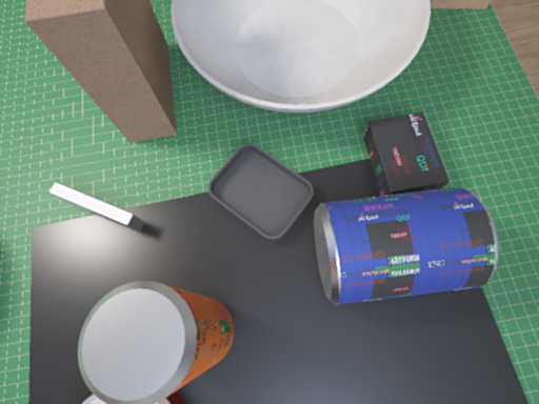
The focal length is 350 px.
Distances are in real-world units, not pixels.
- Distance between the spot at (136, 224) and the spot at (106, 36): 5.7 inches
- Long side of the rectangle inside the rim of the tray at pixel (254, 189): 3.0 inches
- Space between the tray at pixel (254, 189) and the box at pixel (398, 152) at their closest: 2.3 inches
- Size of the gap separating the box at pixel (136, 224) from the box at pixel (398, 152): 8.3 inches
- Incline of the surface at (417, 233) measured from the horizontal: 0 degrees
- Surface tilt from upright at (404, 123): 90 degrees
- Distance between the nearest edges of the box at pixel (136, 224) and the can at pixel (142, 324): 2.9 inches
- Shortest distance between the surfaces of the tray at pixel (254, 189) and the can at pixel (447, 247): 0.6 inches
